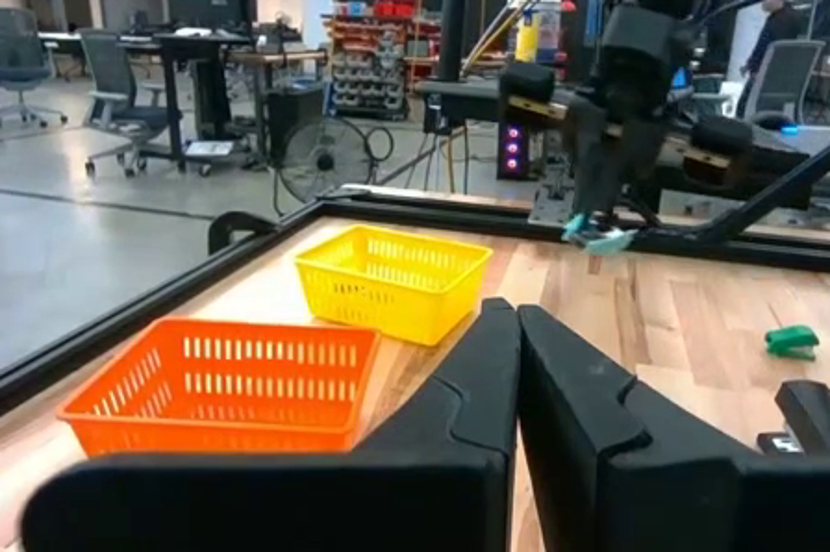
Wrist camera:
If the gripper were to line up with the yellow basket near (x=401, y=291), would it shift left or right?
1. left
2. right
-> 1
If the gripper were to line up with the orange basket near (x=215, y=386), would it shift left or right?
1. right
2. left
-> 2
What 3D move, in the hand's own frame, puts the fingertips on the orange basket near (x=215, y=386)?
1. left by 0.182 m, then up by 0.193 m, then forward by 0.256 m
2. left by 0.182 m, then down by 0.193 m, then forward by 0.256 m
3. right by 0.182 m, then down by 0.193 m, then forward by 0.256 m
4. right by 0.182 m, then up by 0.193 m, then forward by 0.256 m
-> 2
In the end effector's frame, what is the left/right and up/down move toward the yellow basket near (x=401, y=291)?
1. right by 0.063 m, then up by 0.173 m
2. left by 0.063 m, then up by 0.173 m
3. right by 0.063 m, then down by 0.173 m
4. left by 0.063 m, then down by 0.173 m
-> 4
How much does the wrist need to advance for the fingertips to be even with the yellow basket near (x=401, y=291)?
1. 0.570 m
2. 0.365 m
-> 2
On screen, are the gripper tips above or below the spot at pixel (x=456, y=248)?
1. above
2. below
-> 2
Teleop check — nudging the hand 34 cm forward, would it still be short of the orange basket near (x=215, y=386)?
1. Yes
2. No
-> 2
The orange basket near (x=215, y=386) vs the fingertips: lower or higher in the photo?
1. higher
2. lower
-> 2
